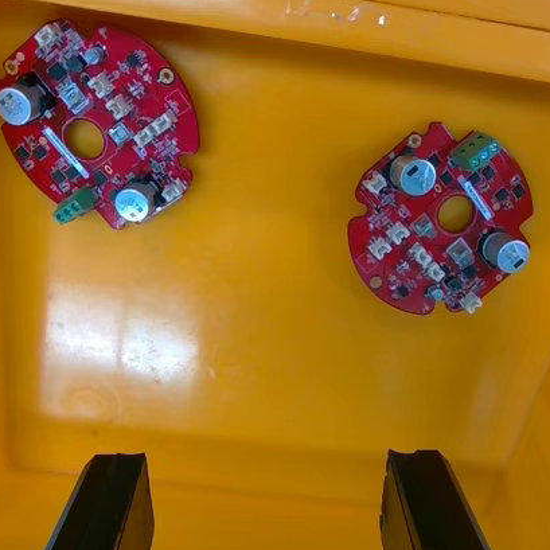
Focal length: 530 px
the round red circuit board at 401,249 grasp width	9.0 cm
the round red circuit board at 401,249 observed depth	25.0 cm
